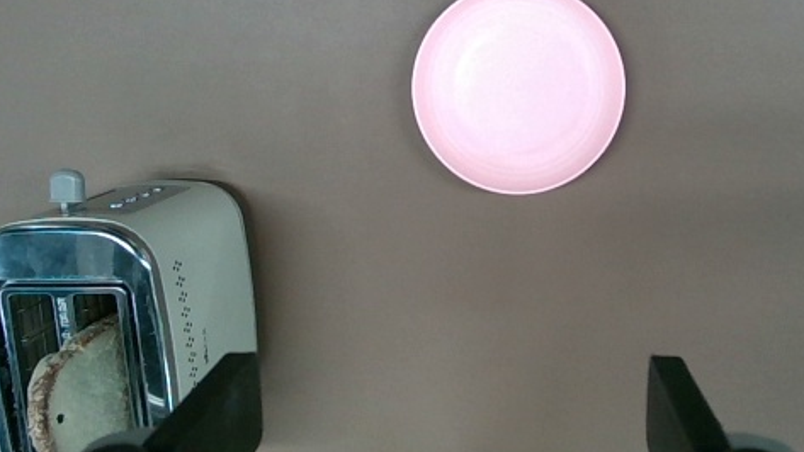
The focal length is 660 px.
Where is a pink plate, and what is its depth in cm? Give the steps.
Position in the image: (517, 89)
Edge pixels: (412, 88), (624, 88)
Apparent size = 624 - 412 = 212 px
Real size ~ 20.1 cm
Distance from the camera = focal length * real size / apparent size = 660 * 20.1 / 212 = 62.6 cm
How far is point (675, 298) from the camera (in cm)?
66.1
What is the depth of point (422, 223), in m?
0.66
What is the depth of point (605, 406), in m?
0.68
